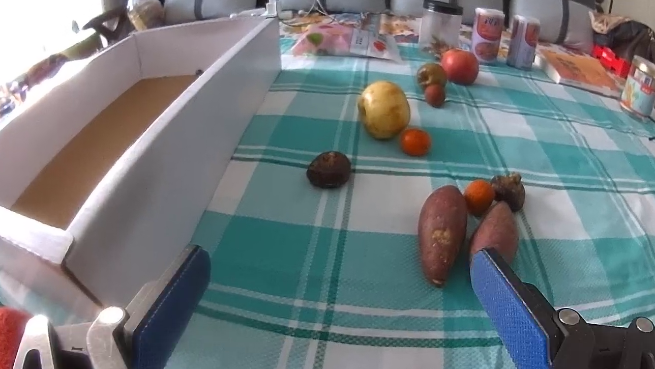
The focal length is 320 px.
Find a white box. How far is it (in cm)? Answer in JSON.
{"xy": [149, 202], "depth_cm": 18.3}
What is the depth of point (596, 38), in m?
1.109
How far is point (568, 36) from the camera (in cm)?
116.7
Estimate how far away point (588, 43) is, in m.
1.149
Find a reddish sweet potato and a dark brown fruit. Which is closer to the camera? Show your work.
Reddish sweet potato: at (443, 218), depth ≈ 22.5 cm
Dark brown fruit: at (330, 169), depth ≈ 29.5 cm
Comparison: 22.5 < 29.5
Closer to the camera: reddish sweet potato
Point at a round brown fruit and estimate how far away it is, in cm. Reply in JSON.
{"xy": [434, 93], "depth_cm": 42.7}
